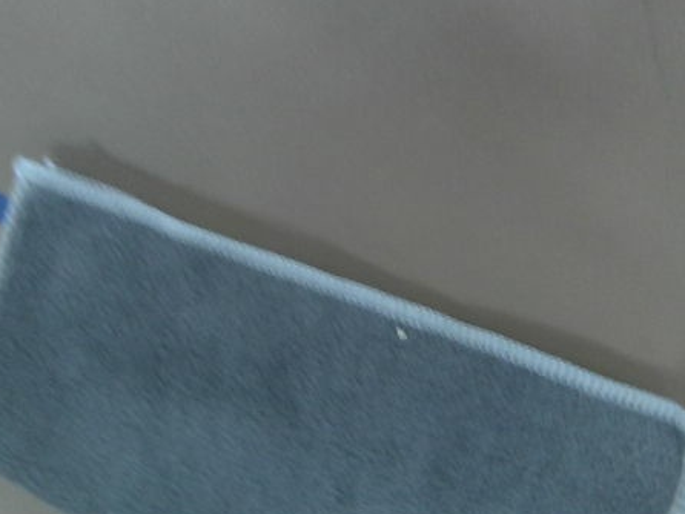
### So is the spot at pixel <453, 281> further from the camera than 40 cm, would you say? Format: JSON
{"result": false}

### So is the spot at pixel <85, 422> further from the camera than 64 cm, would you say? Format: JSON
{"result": false}

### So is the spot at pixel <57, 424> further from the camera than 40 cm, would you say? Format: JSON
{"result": false}

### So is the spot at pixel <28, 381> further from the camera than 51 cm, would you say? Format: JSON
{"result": false}

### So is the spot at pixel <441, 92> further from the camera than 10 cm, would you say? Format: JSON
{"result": true}

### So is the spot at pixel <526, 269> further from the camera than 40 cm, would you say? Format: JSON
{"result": false}

